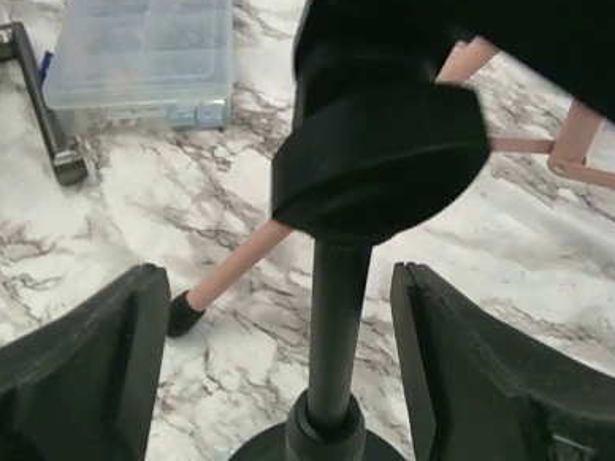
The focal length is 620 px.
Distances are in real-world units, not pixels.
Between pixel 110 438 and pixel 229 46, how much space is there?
40.8 cm

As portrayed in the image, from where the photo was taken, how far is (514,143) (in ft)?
1.194

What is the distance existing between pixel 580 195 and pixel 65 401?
1.365 feet

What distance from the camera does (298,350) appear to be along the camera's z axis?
0.359 metres

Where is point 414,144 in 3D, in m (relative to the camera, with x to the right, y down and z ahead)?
(0.014, -0.012, 0.084)

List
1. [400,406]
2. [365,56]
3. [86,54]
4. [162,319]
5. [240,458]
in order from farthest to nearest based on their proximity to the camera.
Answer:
1. [86,54]
2. [400,406]
3. [240,458]
4. [162,319]
5. [365,56]

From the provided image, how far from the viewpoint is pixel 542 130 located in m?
0.473

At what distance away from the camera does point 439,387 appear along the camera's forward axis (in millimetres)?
104

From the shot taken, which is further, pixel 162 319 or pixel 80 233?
pixel 80 233

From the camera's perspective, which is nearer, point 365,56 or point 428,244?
point 365,56

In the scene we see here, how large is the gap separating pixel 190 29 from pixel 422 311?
41.9 centimetres

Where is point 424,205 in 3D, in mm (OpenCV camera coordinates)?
(17, -4, 92)

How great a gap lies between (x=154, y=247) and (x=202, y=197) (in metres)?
0.051

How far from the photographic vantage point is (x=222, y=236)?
408mm

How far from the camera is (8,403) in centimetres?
7.3

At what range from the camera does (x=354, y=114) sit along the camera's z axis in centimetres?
8.7

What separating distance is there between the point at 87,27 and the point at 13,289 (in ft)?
0.729

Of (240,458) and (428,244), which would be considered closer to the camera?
(240,458)

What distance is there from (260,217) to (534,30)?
36.1 centimetres

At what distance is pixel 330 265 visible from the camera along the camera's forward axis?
133mm

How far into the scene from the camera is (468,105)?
88 millimetres

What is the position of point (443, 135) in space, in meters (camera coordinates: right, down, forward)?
(0.019, -0.013, 0.084)

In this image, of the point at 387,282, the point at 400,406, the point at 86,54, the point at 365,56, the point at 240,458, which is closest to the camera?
the point at 365,56
